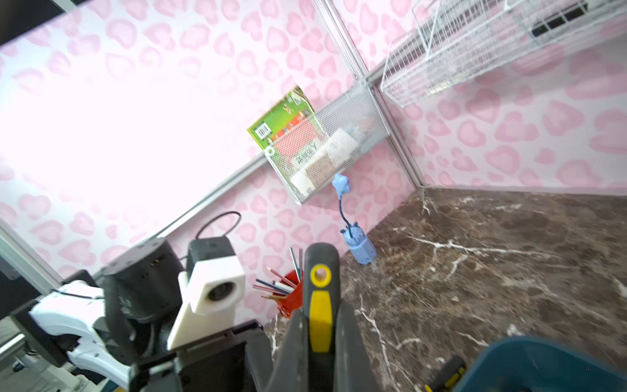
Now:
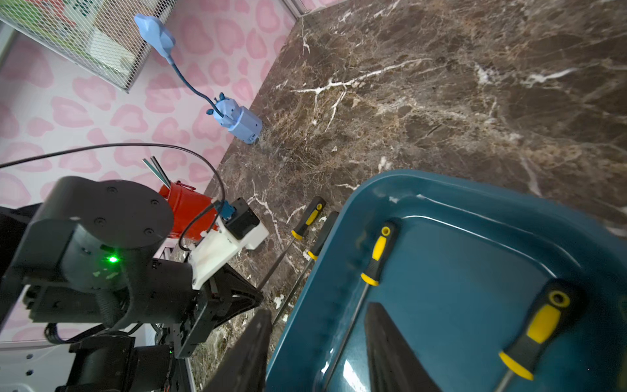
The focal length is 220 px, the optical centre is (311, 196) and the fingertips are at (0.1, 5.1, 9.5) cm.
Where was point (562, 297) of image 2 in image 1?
out of view
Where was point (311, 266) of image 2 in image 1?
out of view
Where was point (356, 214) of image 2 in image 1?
[493, 366]
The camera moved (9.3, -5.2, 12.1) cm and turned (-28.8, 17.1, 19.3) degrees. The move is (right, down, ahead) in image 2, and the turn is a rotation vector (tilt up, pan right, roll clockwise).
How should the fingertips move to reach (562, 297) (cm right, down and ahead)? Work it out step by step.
Same point in image 1: out of view, so can't triangulate
Depth ~ 13.3 cm
Right of the camera ~ 15.3 cm
Down from the camera ~ 5.7 cm
From the fingertips = (right, down, depth) - fingertips = (15.3, 5.7, 13.3) - (0.1, 5.1, 9.5) = (15.2, 0.6, 3.8) cm
If I closed now, would that point be between the fingertips? no
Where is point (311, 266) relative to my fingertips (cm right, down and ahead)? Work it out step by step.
Same point in image 1: out of view, so can't triangulate
Depth ~ 28.4 cm
Right of the camera ~ 0.0 cm
Down from the camera ~ 8.4 cm
From the fingertips = (right, down, depth) - fingertips = (0.0, 8.4, 28.4) - (0.1, 5.1, 9.5) = (-0.1, 3.3, 18.9) cm
If I closed now, would that point be between the fingertips? no
